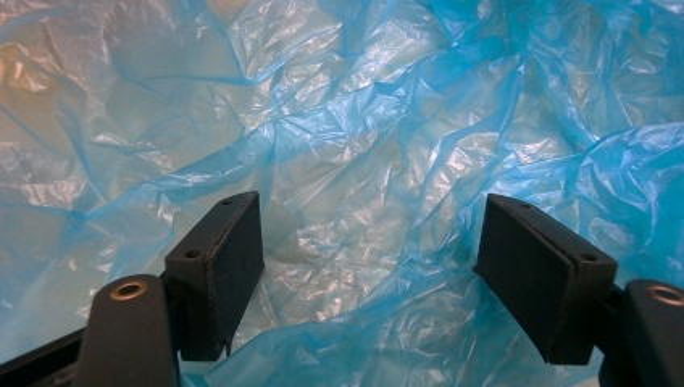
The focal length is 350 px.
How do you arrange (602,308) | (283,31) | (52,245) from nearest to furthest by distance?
(602,308) → (52,245) → (283,31)

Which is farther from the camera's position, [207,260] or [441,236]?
[441,236]

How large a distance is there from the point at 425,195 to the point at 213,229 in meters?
0.069

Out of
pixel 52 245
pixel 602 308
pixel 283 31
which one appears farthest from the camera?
pixel 283 31

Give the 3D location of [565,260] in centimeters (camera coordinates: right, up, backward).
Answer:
(4.1, -1.2, -6.3)

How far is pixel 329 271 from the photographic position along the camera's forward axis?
0.111 m

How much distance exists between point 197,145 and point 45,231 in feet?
0.178

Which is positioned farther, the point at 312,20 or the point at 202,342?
the point at 312,20

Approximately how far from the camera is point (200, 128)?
0.133 metres

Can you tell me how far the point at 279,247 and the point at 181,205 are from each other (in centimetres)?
3.7

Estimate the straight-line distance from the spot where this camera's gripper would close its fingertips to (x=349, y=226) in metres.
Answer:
0.008

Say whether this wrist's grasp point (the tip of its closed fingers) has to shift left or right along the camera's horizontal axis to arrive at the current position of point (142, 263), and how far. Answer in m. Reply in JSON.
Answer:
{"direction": "left", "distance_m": 0.070}

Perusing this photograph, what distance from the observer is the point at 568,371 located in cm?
8.3

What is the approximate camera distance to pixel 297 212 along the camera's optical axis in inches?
4.49

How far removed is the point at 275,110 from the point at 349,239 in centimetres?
6.0

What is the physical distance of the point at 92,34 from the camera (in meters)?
0.161

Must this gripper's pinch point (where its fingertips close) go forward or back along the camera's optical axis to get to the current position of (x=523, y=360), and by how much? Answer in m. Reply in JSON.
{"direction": "back", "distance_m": 0.021}

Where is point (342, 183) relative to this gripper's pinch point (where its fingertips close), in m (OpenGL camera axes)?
(-0.008, 0.010, -0.009)

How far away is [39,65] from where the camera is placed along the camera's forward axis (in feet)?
0.492

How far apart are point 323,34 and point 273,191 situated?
0.084 meters

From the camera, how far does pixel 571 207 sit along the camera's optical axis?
116 mm

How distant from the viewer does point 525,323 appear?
0.073 meters

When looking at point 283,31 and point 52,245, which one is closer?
point 52,245

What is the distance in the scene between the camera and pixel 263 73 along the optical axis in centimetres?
14.8

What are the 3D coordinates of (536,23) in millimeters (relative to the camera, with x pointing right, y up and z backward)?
(79, 69, -140)

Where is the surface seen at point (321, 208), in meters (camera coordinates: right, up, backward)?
(-0.006, -0.005, -0.115)
